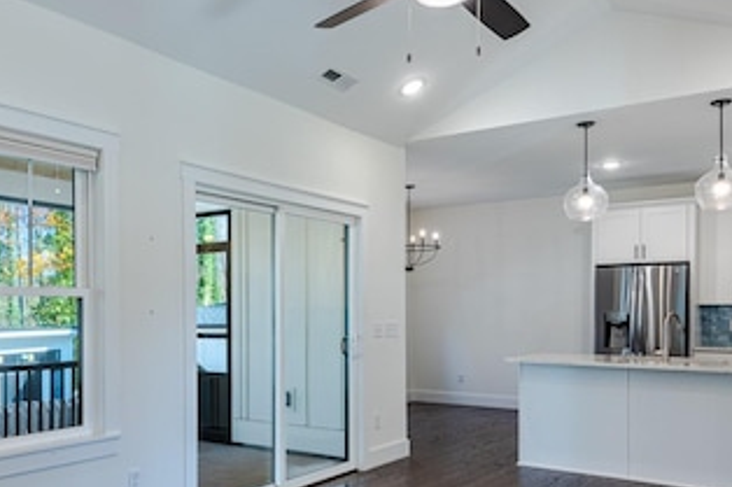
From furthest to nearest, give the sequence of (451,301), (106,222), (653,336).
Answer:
(451,301) → (653,336) → (106,222)

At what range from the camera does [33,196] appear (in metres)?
3.50

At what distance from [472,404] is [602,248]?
9.03ft

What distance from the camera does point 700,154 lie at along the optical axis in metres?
6.92

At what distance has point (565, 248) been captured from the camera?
8941 mm

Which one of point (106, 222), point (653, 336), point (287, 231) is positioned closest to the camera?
point (106, 222)

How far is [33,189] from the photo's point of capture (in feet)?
11.5

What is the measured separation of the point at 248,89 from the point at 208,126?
18.3 inches

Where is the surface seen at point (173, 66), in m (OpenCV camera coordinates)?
(-1.14, -1.03, 4.14)

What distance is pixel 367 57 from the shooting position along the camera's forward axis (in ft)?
15.7

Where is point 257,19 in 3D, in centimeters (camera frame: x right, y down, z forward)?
(-62, -126, 404)

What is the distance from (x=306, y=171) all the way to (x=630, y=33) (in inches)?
98.1

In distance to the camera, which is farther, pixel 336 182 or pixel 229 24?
pixel 336 182

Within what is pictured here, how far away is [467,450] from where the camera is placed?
6.50m

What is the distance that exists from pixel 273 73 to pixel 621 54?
2.49 meters

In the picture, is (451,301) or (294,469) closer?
(294,469)

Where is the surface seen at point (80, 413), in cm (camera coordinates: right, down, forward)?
(-151, 90, 364)

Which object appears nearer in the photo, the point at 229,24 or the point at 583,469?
the point at 229,24

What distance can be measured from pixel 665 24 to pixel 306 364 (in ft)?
11.6

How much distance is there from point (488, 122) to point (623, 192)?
144 inches

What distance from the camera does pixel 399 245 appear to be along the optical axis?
6.30 meters

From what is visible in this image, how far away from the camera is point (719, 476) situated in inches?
202

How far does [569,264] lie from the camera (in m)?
8.89
